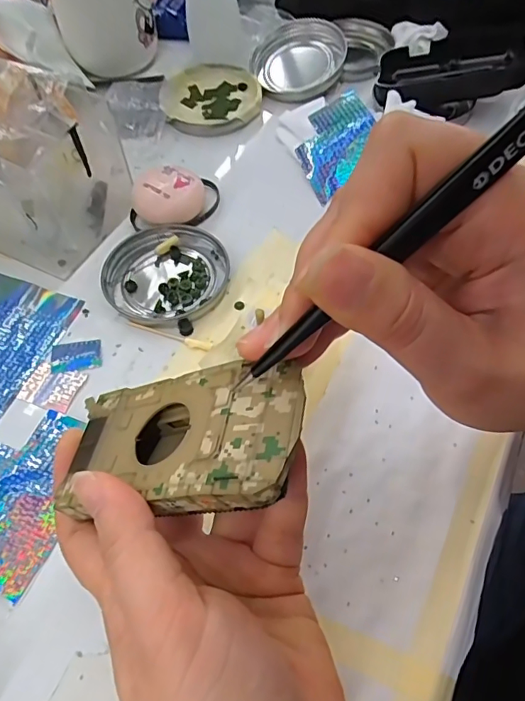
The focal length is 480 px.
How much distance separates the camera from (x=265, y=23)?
0.479m

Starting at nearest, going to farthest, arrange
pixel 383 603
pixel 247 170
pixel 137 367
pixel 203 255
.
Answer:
1. pixel 383 603
2. pixel 137 367
3. pixel 203 255
4. pixel 247 170

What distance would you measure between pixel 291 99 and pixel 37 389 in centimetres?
31.1

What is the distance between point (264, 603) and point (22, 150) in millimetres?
334

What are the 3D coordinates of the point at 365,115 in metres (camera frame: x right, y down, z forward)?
(0.075, -0.163, 0.374)

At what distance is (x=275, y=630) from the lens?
15.4cm

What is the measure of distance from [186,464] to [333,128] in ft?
1.030

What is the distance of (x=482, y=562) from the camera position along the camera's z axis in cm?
21.7

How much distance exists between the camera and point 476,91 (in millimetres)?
393

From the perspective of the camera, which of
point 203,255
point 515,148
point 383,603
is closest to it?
point 515,148

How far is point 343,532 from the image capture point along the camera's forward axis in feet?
0.741

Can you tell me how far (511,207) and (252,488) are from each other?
3.85 inches

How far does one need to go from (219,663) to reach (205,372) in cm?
9.4

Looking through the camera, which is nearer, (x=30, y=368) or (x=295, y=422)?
(x=295, y=422)

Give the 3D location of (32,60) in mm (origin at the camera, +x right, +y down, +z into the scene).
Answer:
(-171, -212, 416)

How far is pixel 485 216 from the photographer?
123 mm

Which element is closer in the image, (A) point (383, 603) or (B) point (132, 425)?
(B) point (132, 425)

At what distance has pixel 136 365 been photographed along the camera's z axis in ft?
0.961

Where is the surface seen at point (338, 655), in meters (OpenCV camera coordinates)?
(0.034, 0.134, 0.193)

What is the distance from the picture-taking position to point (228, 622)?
0.411 ft

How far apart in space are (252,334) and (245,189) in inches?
9.48

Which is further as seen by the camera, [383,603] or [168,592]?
[383,603]

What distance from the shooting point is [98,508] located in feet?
0.475
